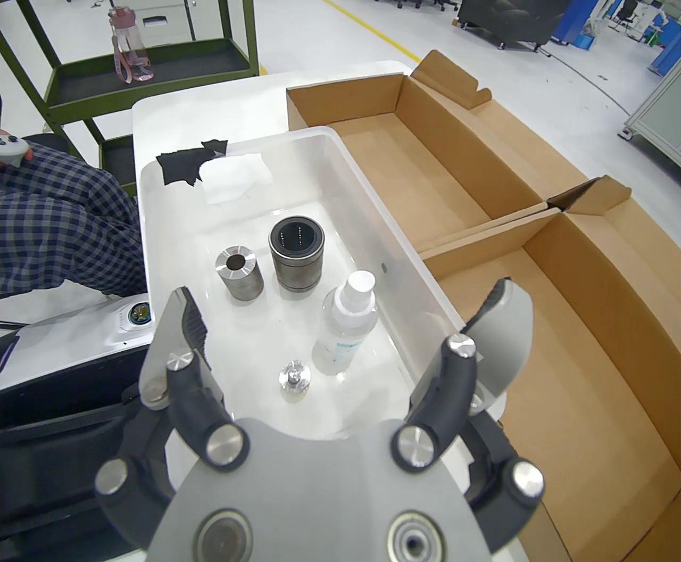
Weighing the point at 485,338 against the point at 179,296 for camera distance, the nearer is the point at 485,338.
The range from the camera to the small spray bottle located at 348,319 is 6.3 inches.
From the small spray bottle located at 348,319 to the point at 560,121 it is 111.8 inches.
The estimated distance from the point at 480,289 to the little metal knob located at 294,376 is 9.1 inches.
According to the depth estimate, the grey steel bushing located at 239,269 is 9.4 inches from the camera.
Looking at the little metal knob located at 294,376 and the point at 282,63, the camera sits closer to the little metal knob located at 294,376.
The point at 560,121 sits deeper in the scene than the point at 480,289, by 63.2 inches.
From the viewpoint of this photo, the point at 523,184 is 11.7 inches away.
